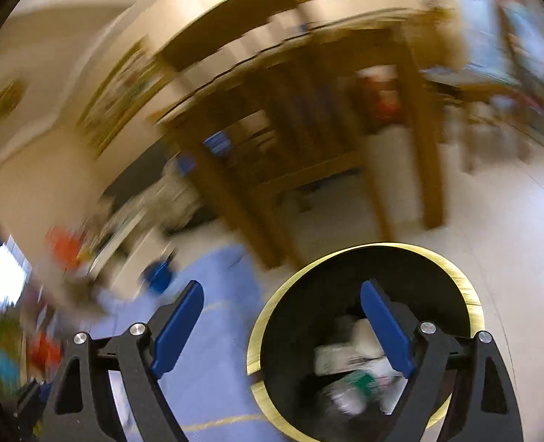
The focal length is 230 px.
The spot at (x=162, y=199) is how far from the camera, in cm? Answer in a sentence.
=> The depth of the spot at (x=162, y=199) is 166.0 centimetres.
depth of the spot at (x=378, y=221)
(in cm) Answer in a sentence.
=> The camera sees the spot at (x=378, y=221) at a depth of 68.3 centimetres.
From this vantage point, how far off is the spot at (x=155, y=236), in cm? Answer in a sentence.
=> Looking through the camera, the spot at (x=155, y=236) is about 150.5 centimetres away.
closer to camera: the spot at (x=149, y=300) or the spot at (x=345, y=221)? Answer in a sentence.
=> Checking the spot at (x=149, y=300) against the spot at (x=345, y=221), the one with less depth is the spot at (x=149, y=300).
Distance of the spot at (x=406, y=282) from the lens, in cm? Answer in a sentence.
=> Along the camera's viewing axis, the spot at (x=406, y=282) is 25.1 centimetres out.
How far from the camera would you say the spot at (x=407, y=214) is, in cm? Answer in a sentence.
=> The camera sees the spot at (x=407, y=214) at a depth of 82.4 centimetres.
